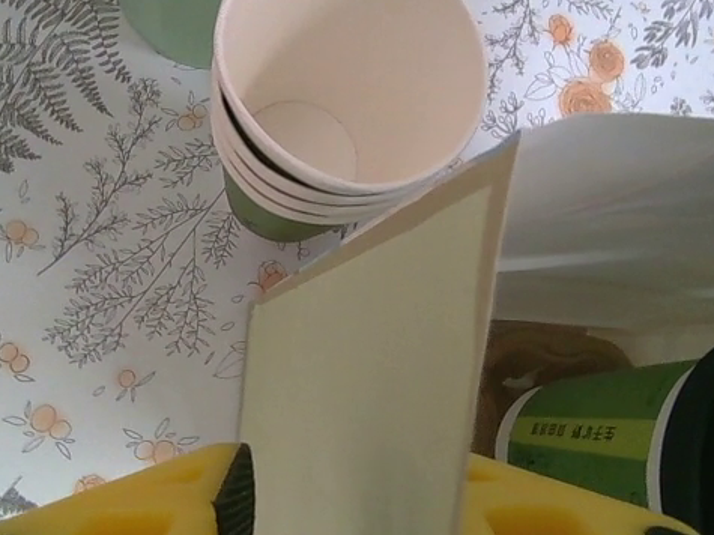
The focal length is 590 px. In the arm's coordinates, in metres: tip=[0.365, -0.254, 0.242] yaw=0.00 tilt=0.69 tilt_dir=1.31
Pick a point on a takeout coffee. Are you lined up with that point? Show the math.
Takeout coffee: pixel (591, 429)
Where the gripper would land if lowered vertically: (237, 411)
Gap right in the image ≈ 0.104 m
Gap up in the image ≈ -0.002 m
Image right, in the arm's axes = (cos(yaw), sin(yaw)) = (cos(0.00), sin(0.00)) = (1.000, 0.000)
Image up, in the arm's axes = (-sin(yaw), cos(yaw)) = (0.000, 1.000)
Move = gap right × image right + gap up × image up = 0.104 × (1.000, 0.000) + (-0.002) × (0.000, 1.000) = (0.104, -0.002) m
New position = tip + move = (0.365, -0.254) + (0.104, -0.002) = (0.469, -0.256) m
Length of the move = √(0.104² + (-0.002)²) = 0.104 m
Lined up (within 0.02 m)? 0.104 ≥ 0.02, so no
